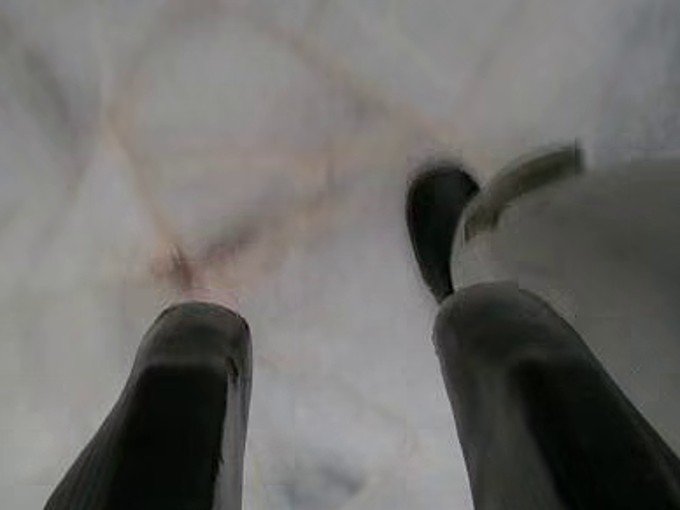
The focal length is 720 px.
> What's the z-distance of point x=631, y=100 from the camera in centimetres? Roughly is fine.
~59 cm
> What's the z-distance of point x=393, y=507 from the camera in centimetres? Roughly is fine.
~67 cm
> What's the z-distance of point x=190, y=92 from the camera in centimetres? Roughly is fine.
~62 cm
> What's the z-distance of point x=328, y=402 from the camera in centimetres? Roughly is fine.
~65 cm
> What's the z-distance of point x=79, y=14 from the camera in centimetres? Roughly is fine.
~62 cm
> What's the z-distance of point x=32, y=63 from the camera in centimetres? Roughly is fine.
~63 cm
